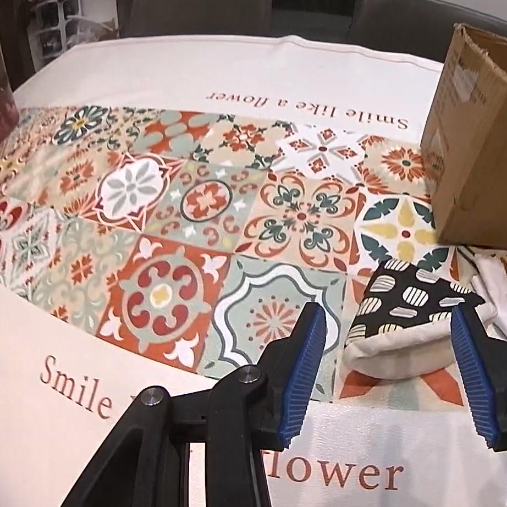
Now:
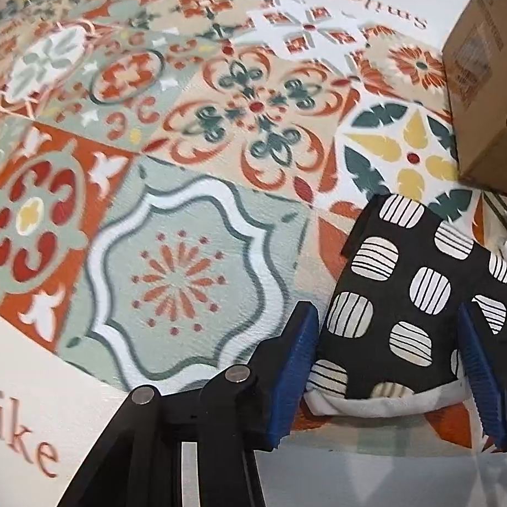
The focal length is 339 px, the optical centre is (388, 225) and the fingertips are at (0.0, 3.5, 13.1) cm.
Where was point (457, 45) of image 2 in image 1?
[429, 140]
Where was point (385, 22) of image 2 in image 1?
[376, 131]
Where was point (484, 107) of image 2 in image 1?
[444, 192]
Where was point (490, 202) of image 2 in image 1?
[462, 253]
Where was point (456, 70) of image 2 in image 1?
[431, 158]
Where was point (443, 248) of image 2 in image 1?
[420, 280]
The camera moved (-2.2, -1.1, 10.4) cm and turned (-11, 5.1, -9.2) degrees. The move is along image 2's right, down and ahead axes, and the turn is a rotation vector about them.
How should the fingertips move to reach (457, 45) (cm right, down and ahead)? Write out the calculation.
Match in image 1: (429, 140)
Lens distortion: too large to triangulate
Estimated depth ≈ 22.0 cm
Right of the camera ≈ 5.1 cm
Down from the camera ≈ -13.2 cm
Offset = (right, down, depth) - fingertips = (5.1, -13.2, 22.0) - (0.0, 3.5, 13.1) = (5.1, -16.7, 8.9) cm
Is that point where the fingertips would close? no
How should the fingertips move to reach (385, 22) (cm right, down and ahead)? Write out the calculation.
Match in image 1: (376, 131)
Lens distortion: too large to triangulate
Estimated depth ≈ 25.3 cm
Right of the camera ≈ -0.2 cm
Down from the camera ≈ -17.3 cm
Offset = (right, down, depth) - fingertips = (-0.2, -17.3, 25.3) - (0.0, 3.5, 13.1) = (-0.2, -20.8, 12.2) cm
Is that point where the fingertips would close? no
